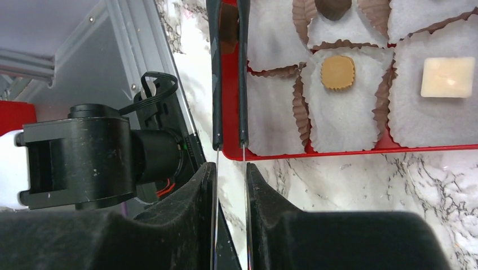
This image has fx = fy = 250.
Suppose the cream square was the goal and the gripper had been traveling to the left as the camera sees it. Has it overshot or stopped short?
Overshot
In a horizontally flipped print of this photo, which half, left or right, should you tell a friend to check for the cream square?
Left
